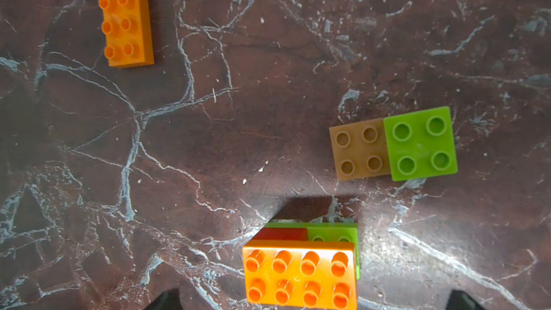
Q1. If a vertical line is drawn on the image halfway between the lime green studded brick at x=419, y=133 and the orange oblong studded brick at x=124, y=5, is the orange oblong studded brick at x=124, y=5 to its left or right?
A1. left

Q2. Is it accurate to tell a viewer of this photo that the lime green studded brick at x=419, y=133 sits on the left side of the orange oblong studded brick at x=124, y=5?
A2. no

Q3. Scanning the photo bottom row first and moving up, which gets encountered later, the orange oblong studded brick at x=124, y=5 or the lime green studded brick at x=419, y=133?
A3. the orange oblong studded brick

Q4. Which is nearer to bumping into the top border of the picture: the lime green studded brick at x=419, y=133 or the orange oblong studded brick at x=124, y=5?
A4. the orange oblong studded brick

